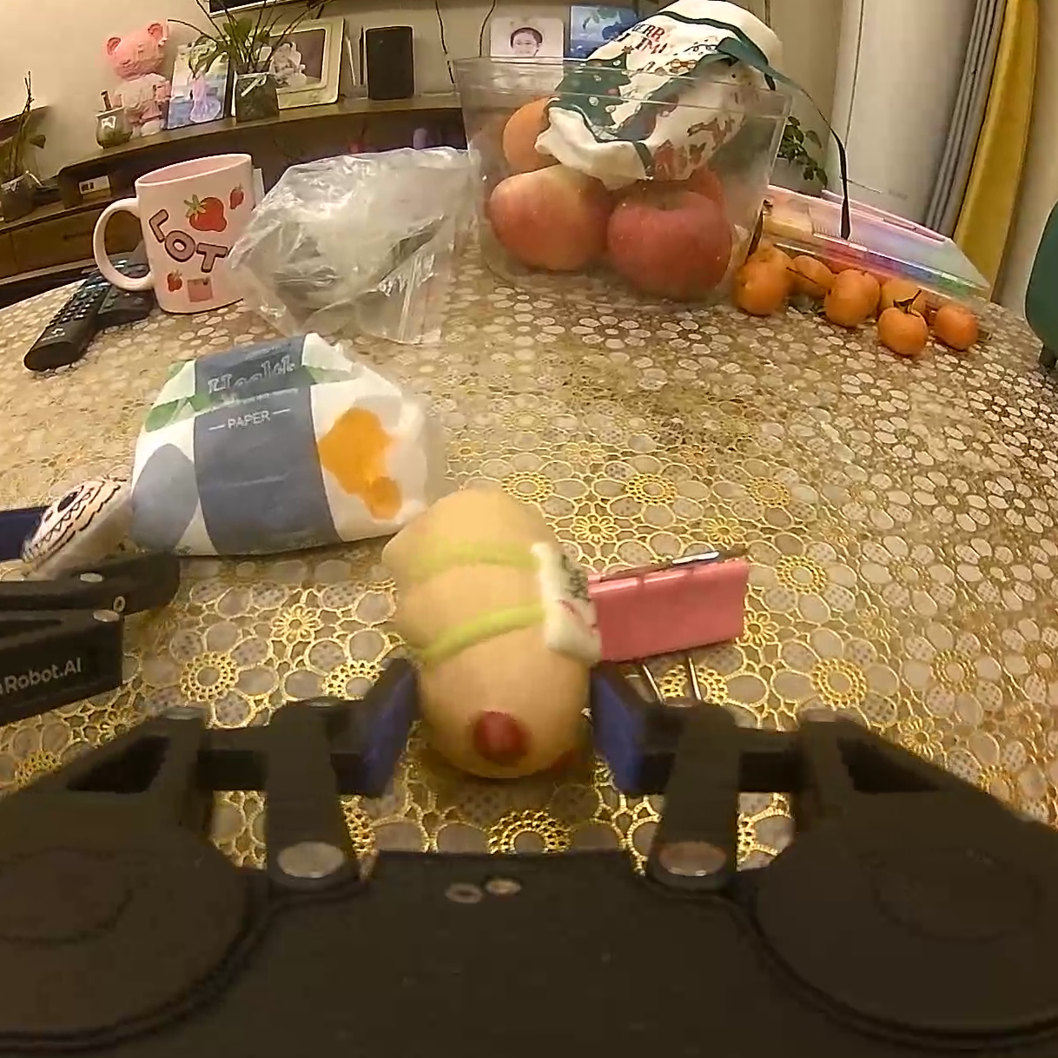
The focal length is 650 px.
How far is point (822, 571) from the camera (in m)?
0.21
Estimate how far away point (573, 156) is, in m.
0.34
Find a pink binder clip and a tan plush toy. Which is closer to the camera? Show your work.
Pink binder clip: pixel (690, 601), depth ~ 17.7 cm
Tan plush toy: pixel (497, 617), depth ~ 13.1 cm
Depths: 13.1 < 17.7
Closer to the camera: tan plush toy
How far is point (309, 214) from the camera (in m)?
0.31
